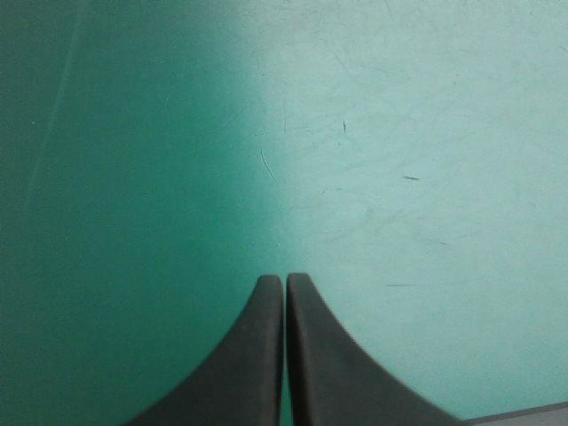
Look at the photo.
[request] How far away from the viewer does the surface at (x=114, y=369) sit? Use cm.
[reply] About 23.5 centimetres
[request] What is the distance between the camera and the surface at (x=120, y=293)? Use cm.
[reply] About 24.7 centimetres
[request] what is distance of the surface at (x=287, y=30) to the camera
Use cm.
[reply] About 29.1 centimetres
[request] Depth-wise, the surface at (x=248, y=315) or the surface at (x=532, y=346): which comes first?
[reply] The surface at (x=248, y=315)
[request] How far away does the surface at (x=361, y=222) sit from the point where this was shot? Use cm.
[reply] About 24.9 centimetres
[request] Compute the depth of the surface at (x=209, y=281) in camera coordinates. Use cm.
[reply] About 24.5 centimetres
[request] The surface at (x=361, y=222) and the surface at (x=248, y=315): distance? Use cm.
[reply] About 16.5 centimetres
